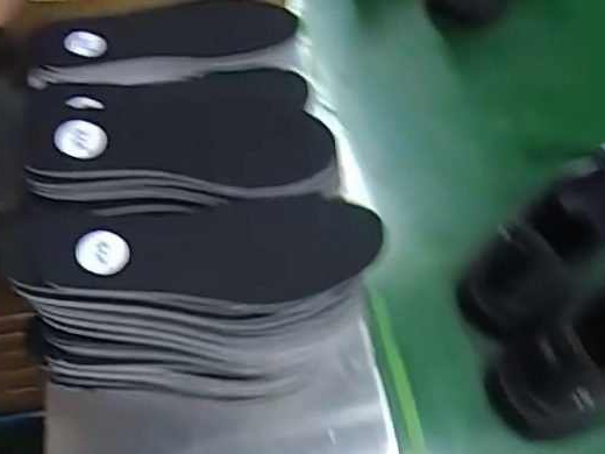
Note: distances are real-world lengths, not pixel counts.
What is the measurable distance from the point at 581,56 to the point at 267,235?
0.403 m

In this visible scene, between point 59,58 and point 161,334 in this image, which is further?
point 59,58

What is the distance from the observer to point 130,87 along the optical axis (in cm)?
51.3

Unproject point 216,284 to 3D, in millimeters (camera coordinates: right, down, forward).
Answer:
(-51, 34, 408)

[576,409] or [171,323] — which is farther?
[576,409]

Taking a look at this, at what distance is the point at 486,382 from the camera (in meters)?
0.523

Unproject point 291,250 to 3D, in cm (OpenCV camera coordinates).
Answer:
(-0.7, 1.5, 42.3)

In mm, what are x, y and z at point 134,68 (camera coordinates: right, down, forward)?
(-127, -120, 517)

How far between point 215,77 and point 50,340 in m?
0.226

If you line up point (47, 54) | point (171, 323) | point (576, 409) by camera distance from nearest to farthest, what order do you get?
1. point (171, 323)
2. point (576, 409)
3. point (47, 54)

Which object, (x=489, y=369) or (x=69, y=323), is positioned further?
(x=489, y=369)

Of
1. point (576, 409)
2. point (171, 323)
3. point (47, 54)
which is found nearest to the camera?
point (171, 323)

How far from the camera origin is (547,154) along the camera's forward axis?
1.775ft

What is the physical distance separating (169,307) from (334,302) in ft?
0.323

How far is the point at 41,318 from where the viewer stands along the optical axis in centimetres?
42.6

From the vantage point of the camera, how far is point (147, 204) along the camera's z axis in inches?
17.73

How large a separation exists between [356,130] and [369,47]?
115mm

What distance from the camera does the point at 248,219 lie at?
440 mm

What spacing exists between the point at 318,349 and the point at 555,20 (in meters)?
0.437

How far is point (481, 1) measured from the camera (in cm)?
70.9

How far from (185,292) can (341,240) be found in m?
0.100

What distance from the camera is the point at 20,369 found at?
28.42 inches

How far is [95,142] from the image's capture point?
0.451 metres
